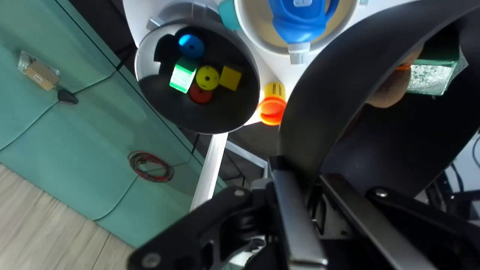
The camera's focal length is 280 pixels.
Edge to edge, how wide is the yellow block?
2.8 cm
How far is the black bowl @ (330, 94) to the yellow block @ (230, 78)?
29.8 cm
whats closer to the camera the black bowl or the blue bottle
the black bowl
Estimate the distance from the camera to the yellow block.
40.7 cm
